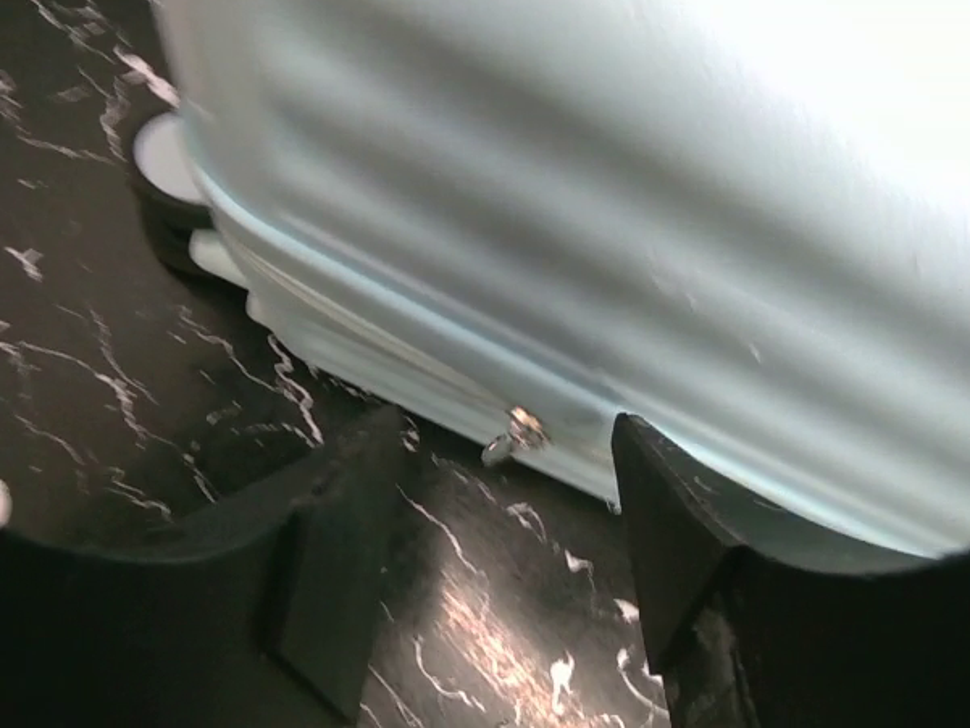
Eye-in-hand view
To center on the black caster wheel near [170, 202], the arm must translate left.
Along the tool axis, the black caster wheel near [170, 202] sits beyond the tool tip by 0.107 m.
